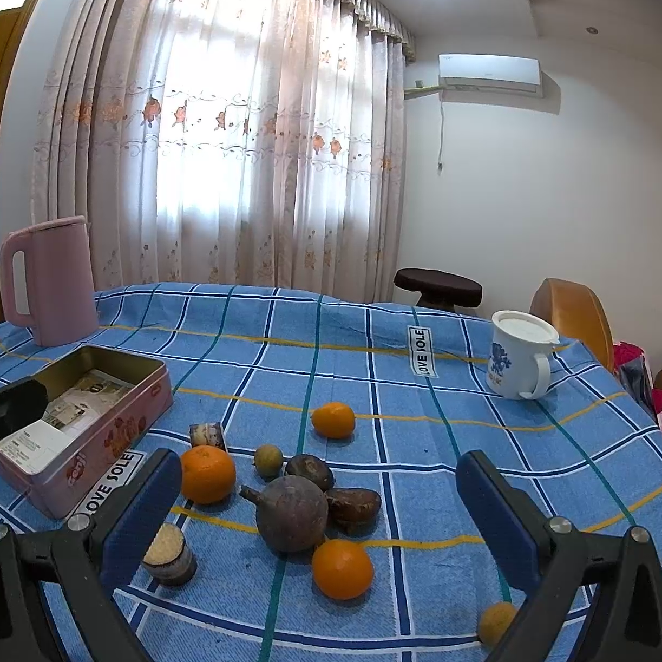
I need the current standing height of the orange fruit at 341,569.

28 mm.

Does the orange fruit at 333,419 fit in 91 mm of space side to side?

Yes.

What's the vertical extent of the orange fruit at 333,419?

26 mm.

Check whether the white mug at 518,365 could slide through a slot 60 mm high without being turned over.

No.

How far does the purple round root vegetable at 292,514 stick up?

45 mm.

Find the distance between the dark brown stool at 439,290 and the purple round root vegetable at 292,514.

2009 mm.

